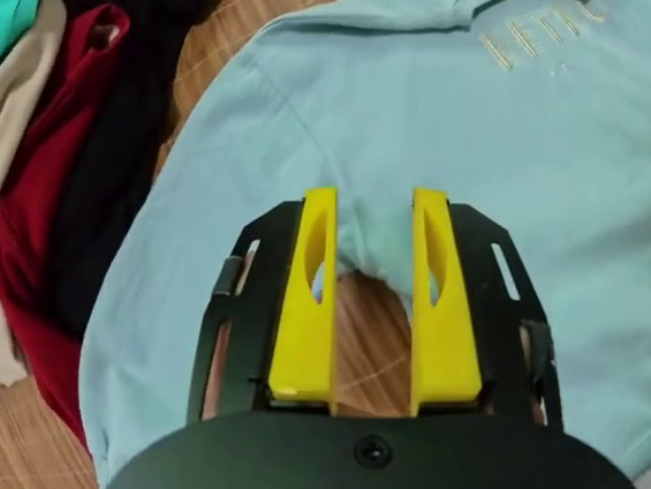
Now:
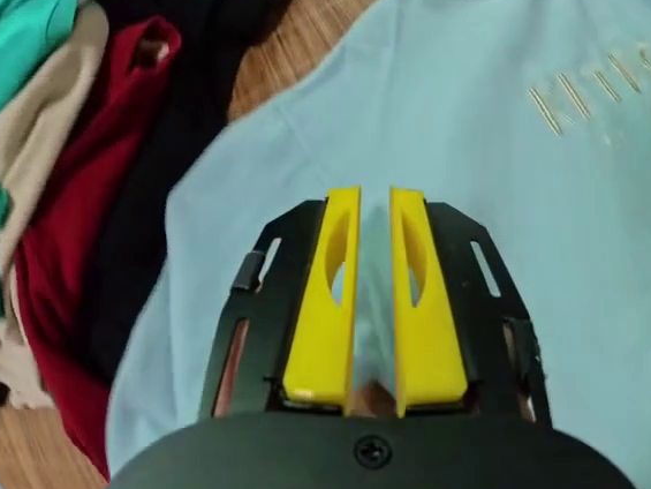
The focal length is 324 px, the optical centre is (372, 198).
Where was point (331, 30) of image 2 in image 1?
[265, 8]
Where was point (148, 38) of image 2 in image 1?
[100, 23]
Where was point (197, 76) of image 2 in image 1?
[144, 54]
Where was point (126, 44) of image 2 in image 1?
[81, 29]
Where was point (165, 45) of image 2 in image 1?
[115, 28]
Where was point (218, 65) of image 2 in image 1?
[163, 43]
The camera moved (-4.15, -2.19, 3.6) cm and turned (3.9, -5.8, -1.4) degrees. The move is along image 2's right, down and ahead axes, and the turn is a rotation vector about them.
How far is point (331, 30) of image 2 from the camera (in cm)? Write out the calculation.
Match in image 1: (265, 8)
Lens distortion: too large to triangulate
Estimated depth ≈ 31.9 cm
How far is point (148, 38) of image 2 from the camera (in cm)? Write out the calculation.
Match in image 1: (100, 23)
Lens distortion: too large to triangulate
Estimated depth ≈ 23.5 cm
